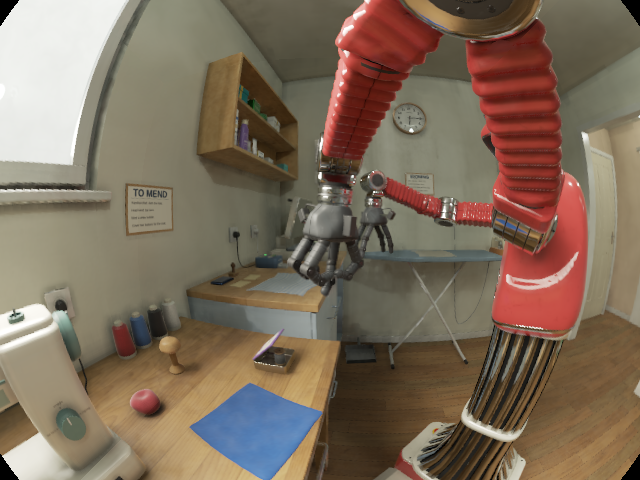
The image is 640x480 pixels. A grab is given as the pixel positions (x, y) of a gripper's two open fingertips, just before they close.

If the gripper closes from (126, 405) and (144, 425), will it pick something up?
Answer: No

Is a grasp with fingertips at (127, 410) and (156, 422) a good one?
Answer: No

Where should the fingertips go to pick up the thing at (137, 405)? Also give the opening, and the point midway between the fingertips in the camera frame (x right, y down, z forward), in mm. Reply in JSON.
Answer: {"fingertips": [[130, 413], [163, 400]], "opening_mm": 90, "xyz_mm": [-369, 357, 304]}

